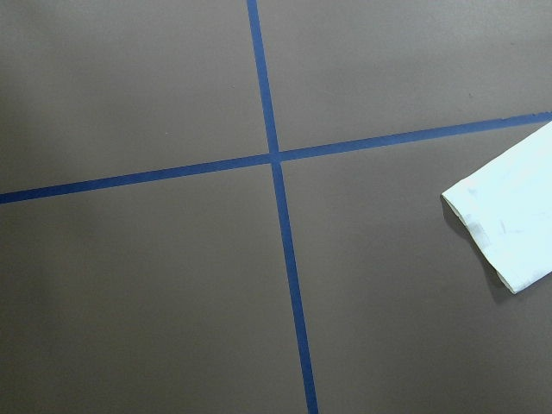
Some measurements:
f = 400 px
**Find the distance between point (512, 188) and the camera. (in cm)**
39.4 cm.

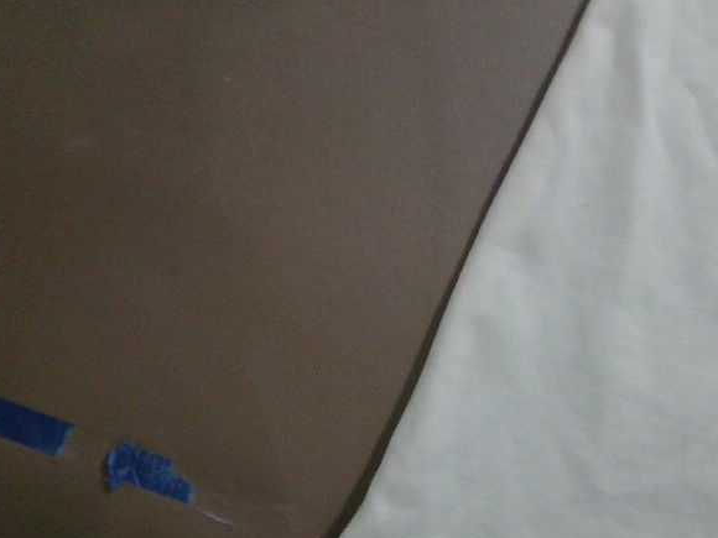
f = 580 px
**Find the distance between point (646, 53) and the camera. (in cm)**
16.6 cm.

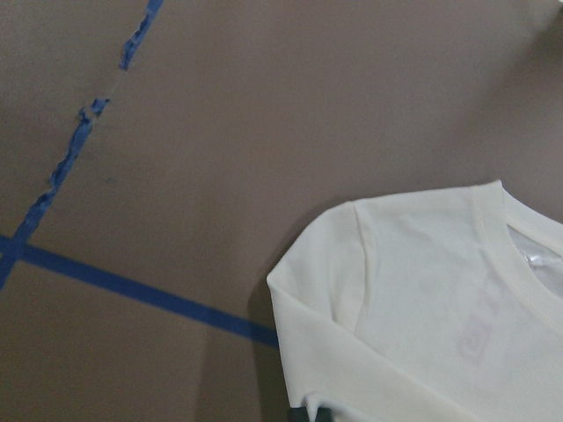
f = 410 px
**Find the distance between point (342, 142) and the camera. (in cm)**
31.6 cm.

